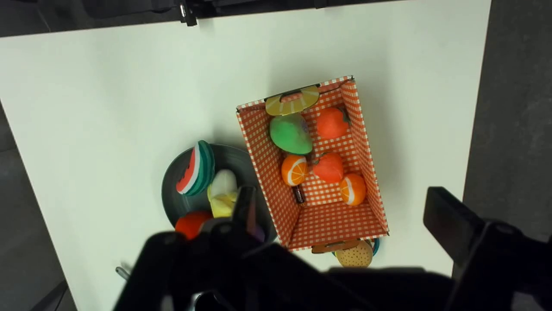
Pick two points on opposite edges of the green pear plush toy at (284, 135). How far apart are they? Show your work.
True size ≈ 6.3 cm
Edge pixels: (270, 138), (308, 132)
Size in the image = √((308 - 270)² + (138 - 132)²) = 38 px
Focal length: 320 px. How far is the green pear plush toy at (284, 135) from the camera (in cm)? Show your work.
Depth = focal length · true size / size in the image = 320 · 6.3 / 38 = 53.1 cm
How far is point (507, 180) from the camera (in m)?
1.30
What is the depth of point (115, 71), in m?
0.60
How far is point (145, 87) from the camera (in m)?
0.60
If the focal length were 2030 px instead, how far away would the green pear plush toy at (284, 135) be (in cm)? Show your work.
Depth = focal length · true size / size in the image = 2030 · 6.3 / 38 = 336.6 cm
